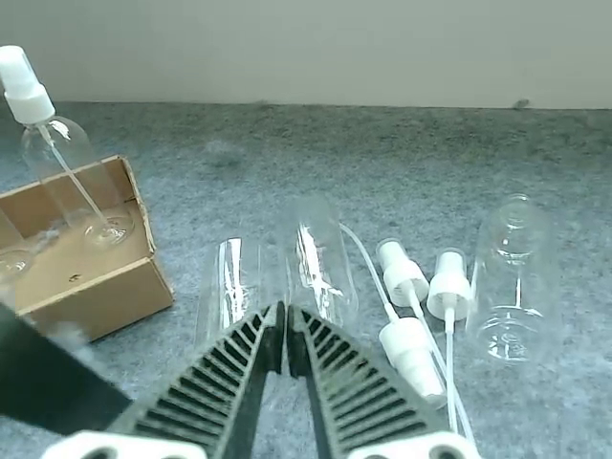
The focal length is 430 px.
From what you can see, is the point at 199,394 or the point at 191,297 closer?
the point at 199,394

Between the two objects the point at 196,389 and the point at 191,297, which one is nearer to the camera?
the point at 196,389

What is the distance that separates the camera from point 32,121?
264 millimetres

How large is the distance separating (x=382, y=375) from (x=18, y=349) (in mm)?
87

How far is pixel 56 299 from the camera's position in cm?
23.2

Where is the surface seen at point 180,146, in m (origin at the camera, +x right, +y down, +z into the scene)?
(-0.139, -0.084, 0.438)

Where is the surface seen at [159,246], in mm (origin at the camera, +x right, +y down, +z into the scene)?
(-118, 12, 322)

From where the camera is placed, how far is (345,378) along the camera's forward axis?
9.9 centimetres

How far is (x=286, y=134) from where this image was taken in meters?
0.428

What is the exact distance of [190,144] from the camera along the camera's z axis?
1.438 ft

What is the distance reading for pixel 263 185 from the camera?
0.366 meters

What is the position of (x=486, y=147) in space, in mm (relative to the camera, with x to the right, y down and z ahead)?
(142, -69, 362)

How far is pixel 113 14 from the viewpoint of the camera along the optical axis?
47.4 cm

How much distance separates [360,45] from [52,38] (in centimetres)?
38.4

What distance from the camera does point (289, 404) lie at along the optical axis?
0.703 feet

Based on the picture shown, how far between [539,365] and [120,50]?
1.718 ft

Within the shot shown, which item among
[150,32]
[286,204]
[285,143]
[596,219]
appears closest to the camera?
[596,219]

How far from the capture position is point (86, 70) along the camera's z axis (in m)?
0.537

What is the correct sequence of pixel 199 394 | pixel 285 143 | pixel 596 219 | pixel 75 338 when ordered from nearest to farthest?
pixel 199 394 < pixel 75 338 < pixel 596 219 < pixel 285 143

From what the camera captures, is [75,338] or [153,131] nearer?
[75,338]

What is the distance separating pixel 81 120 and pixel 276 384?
1.484 feet

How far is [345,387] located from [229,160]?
336 mm

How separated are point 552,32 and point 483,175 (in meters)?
0.139
